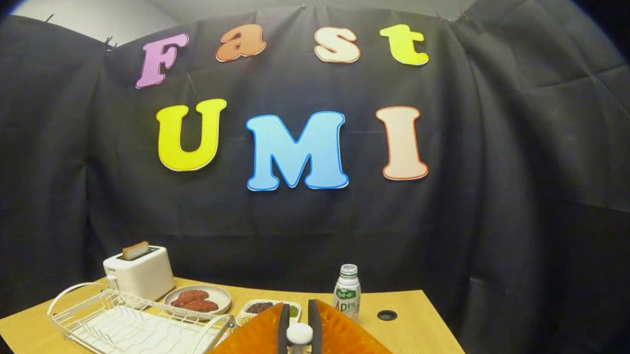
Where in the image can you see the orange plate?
[256,348]

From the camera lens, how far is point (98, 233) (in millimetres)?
807

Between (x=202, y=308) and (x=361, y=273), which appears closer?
(x=202, y=308)

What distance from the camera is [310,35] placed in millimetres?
851

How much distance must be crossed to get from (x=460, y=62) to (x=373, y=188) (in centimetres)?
71.3

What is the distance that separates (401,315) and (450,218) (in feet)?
1.440

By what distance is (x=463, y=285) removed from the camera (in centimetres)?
74.1

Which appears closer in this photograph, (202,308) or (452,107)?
(202,308)

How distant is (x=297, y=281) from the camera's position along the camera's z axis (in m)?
0.808

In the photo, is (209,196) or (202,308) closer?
(202,308)

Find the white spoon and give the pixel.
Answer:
(299, 335)

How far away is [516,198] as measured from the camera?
61.3 centimetres

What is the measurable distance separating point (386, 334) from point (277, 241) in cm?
49.4

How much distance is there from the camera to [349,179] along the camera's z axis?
2.703 feet

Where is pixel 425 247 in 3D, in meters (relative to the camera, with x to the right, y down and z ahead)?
(0.395, 0.275, 0.800)

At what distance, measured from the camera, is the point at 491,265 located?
2.113ft

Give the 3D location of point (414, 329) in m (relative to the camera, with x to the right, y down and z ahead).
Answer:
(0.247, 0.406, 0.460)

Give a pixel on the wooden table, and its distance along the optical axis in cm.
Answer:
[418,332], 44.3 cm

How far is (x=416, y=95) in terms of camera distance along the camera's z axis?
0.836 meters

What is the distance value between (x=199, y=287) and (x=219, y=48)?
102.0 centimetres

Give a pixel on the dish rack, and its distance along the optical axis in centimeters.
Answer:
(133, 328), 36.6 centimeters
